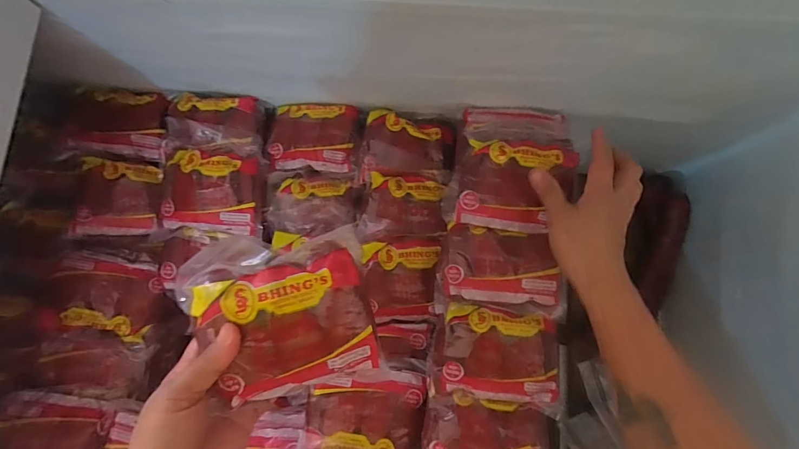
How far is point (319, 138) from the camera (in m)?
0.517
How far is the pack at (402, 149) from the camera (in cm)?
52.4
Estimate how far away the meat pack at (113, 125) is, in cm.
53.2
